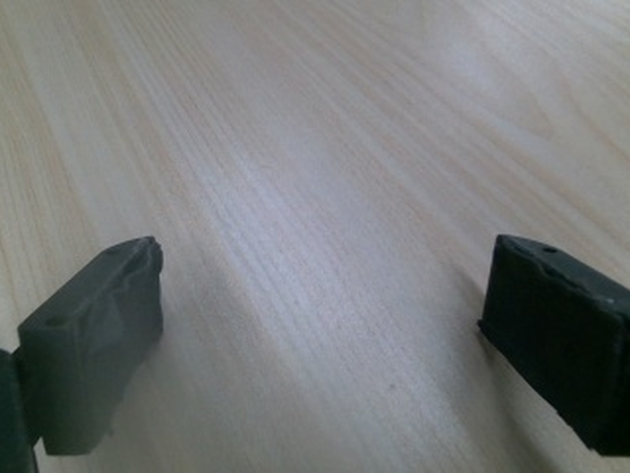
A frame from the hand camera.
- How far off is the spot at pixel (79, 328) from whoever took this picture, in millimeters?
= 60
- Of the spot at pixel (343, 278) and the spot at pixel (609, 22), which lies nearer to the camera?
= spot at pixel (343, 278)
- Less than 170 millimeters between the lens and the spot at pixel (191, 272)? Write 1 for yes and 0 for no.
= 1
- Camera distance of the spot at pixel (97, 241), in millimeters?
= 112
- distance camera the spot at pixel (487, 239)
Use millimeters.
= 119
